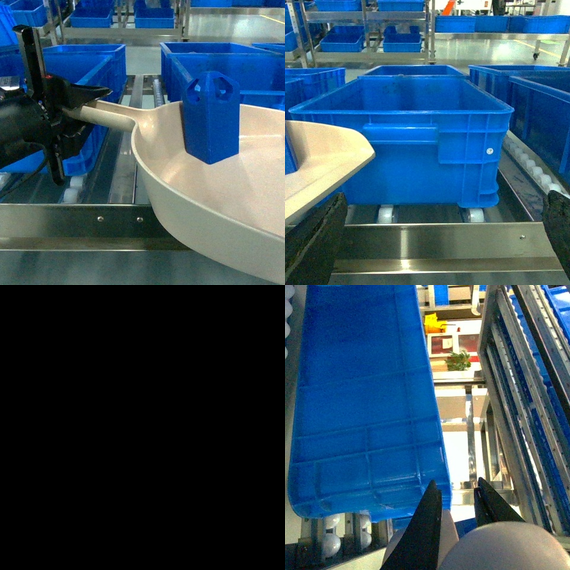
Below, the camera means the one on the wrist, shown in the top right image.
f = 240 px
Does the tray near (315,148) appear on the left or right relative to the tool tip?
Left
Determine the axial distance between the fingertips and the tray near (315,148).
Around 190 mm
